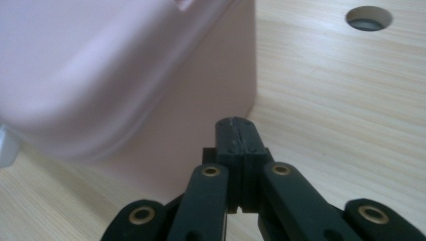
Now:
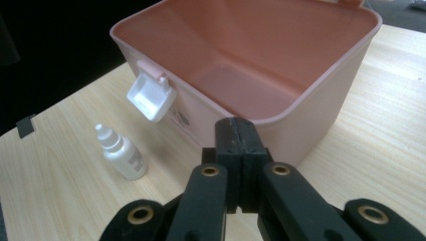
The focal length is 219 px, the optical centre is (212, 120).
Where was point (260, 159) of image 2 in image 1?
on the gripper
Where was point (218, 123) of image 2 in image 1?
on the gripper
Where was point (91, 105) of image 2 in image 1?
out of view
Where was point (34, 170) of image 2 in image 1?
out of view
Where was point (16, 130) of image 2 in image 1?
out of view
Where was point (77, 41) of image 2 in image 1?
out of view
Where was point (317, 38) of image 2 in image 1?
out of view
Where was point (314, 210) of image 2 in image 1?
on the gripper
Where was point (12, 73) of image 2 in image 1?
out of view
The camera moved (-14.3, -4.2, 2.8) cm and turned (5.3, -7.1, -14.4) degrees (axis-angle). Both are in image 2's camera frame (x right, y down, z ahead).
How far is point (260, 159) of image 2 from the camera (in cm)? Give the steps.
Match in image 1: it moves with the camera, so can't triangulate
Depth by eye ≈ 7.4 cm
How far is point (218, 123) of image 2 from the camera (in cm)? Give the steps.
Match in image 1: it moves with the camera, so can't triangulate
Depth by eye ≈ 9.8 cm
